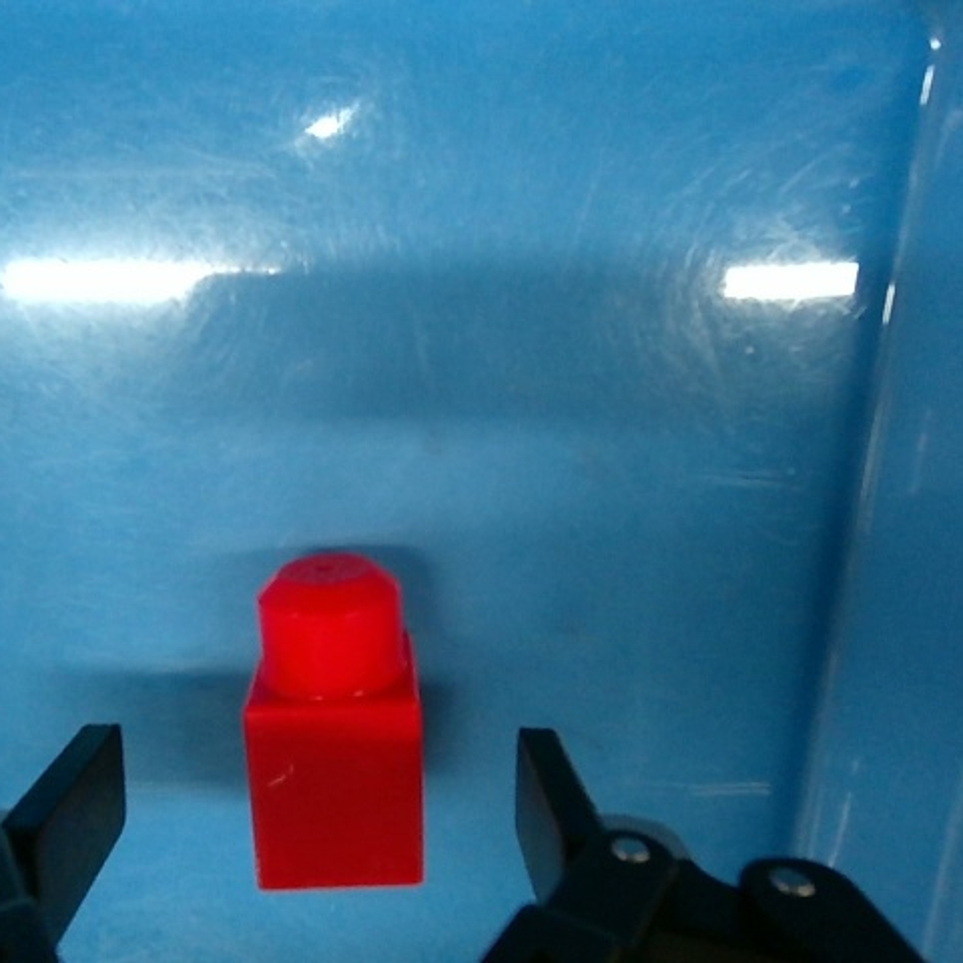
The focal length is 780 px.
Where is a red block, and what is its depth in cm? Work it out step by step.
Pixel: (332, 755)
Endpoints: (325, 555), (341, 887)
Span in pixels = √((341 − 325)² + (887 − 555)²) = 332 px
Physical span ≈ 6.1 cm
Depth = focal length × physical span ÷ span in pixels = 780 × 6.1 ÷ 332 = 14.3 cm
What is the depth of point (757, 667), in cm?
16.5
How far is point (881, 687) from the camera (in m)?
0.16
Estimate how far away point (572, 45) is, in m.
0.14
